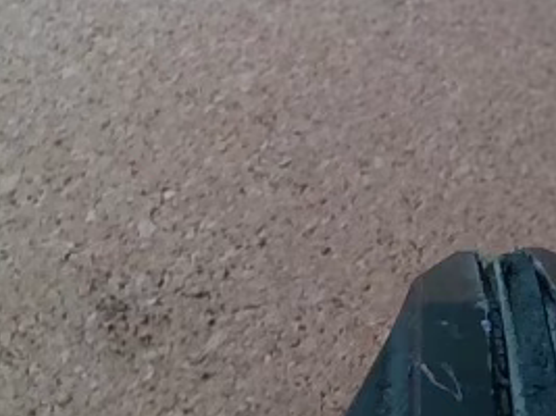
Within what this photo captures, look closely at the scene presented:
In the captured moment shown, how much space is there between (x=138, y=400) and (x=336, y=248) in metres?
0.053

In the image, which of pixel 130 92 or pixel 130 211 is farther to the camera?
pixel 130 92

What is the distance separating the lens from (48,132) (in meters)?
0.202

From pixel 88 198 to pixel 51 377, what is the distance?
0.044 meters

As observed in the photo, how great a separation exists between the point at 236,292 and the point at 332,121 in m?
0.057

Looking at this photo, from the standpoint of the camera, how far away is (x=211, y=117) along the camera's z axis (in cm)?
20.7

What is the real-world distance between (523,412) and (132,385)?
107 mm

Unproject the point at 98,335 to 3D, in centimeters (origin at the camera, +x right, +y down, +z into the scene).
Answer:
(-3.4, 2.5, 16.7)

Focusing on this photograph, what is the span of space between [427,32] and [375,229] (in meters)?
0.076

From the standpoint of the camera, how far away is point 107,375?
0.528 ft

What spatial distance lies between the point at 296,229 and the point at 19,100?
7.5 cm

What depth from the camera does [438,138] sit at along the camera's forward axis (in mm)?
206

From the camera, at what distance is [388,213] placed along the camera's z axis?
19.0 cm

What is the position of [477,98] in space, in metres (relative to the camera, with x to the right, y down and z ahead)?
(0.054, -0.030, 0.216)

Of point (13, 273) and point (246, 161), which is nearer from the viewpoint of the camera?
point (13, 273)

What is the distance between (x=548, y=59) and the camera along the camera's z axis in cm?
22.9

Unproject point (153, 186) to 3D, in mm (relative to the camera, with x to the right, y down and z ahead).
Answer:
(-27, -5, 192)

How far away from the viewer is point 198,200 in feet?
0.623

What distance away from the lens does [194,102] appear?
0.692 ft

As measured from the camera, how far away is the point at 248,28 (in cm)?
23.1
